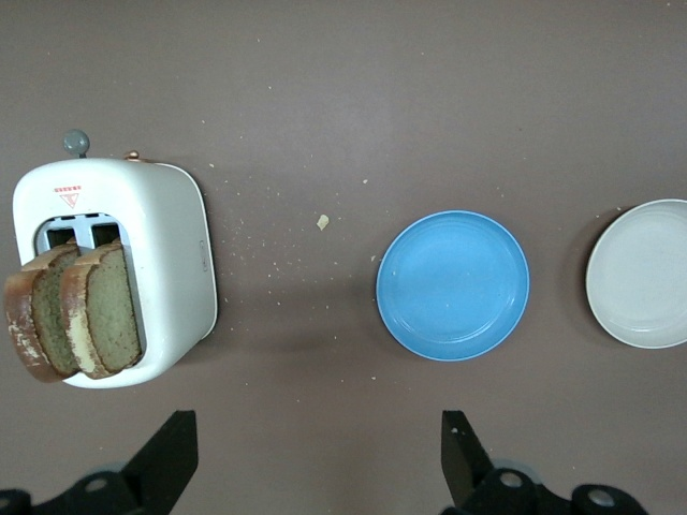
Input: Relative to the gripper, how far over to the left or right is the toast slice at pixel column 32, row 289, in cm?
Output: 23.5 cm left
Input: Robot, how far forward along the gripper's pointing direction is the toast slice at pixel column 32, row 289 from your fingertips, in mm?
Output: 160 mm
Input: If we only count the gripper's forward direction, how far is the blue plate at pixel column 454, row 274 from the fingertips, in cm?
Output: 38.9 cm
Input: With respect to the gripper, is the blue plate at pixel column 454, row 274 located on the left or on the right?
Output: Right
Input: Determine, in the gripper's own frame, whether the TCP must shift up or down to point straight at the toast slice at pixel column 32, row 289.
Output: Up
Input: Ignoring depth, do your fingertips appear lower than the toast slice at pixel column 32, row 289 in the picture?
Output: Yes
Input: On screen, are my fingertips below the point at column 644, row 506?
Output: No
